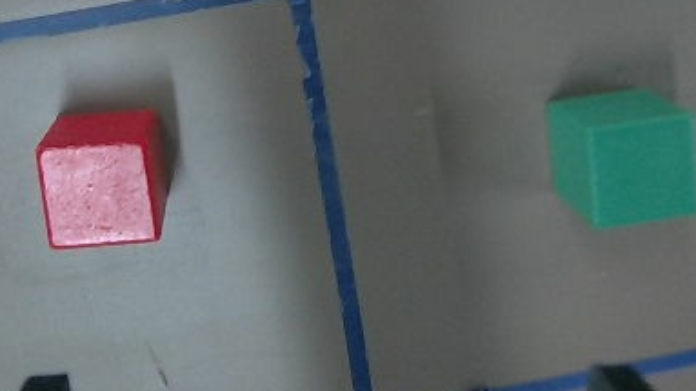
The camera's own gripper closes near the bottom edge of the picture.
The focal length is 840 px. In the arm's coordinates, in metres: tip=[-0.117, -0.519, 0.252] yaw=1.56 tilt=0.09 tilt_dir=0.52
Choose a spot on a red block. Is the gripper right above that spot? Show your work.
Red block: at (100, 160)
Spot straight below the gripper: (260, 101)
Offset right in the image ≈ -0.072 m
Offset up in the image ≈ -0.013 m
Image right, in the arm's axes = (cos(yaw), sin(yaw)) = (cos(1.56), sin(1.56)) = (0.011, 1.000)
Image up, in the arm's axes = (-sin(yaw), cos(yaw)) = (-1.000, 0.011)
Move = offset right × image right + offset up × image up = -0.072 × (0.011, 1.000) + (-0.013) × (-1.000, 0.011) = (0.012, -0.072) m
Target = tip + move = (-0.117, -0.519) + (0.012, -0.072) = (-0.105, -0.591) m
Length of the move = √(0.012² + (-0.072)²) = 0.073 m
Lined up (within 0.02 m)? 0.073 ≥ 0.02, so no
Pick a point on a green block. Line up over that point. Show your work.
Green block: at (626, 170)
Spot straight below the gripper: (260, 101)
Offset right in the image ≈ 0.162 m
Offset up in the image ≈ -0.025 m
Image right, in the arm's axes = (cos(yaw), sin(yaw)) = (cos(1.56), sin(1.56)) = (0.011, 1.000)
Image up, in the arm's axes = (-sin(yaw), cos(yaw)) = (-1.000, 0.011)
Move = offset right × image right + offset up × image up = 0.162 × (0.011, 1.000) + (-0.025) × (-1.000, 0.011) = (0.027, 0.162) m
Target = tip + move = (-0.117, -0.519) + (0.027, 0.162) = (-0.090, -0.357) m
Length of the move = √(0.027² + 0.162²) = 0.164 m
Lined up to begin with (within 0.02 m)? 0.164 ≥ 0.02, so no
